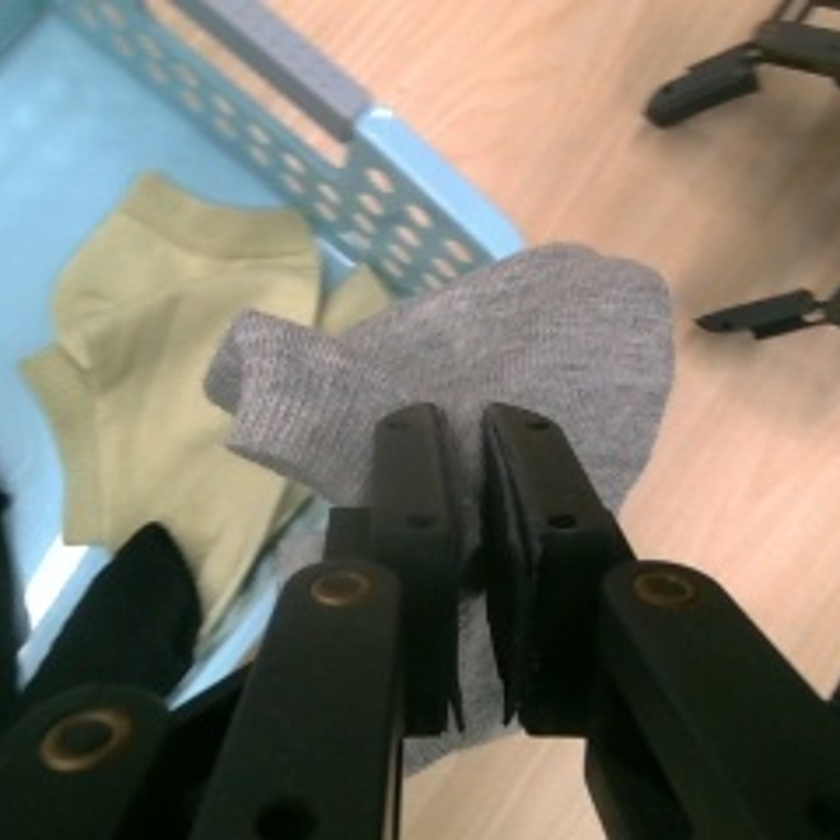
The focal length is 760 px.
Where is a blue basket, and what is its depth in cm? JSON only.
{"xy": [348, 148], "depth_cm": 21.4}
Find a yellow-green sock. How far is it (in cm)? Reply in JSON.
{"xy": [155, 334], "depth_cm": 25.4}
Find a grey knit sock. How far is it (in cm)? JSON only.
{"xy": [488, 362], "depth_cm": 13.7}
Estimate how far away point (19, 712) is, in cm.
24.6
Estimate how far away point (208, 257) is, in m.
0.269
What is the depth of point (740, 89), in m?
0.277
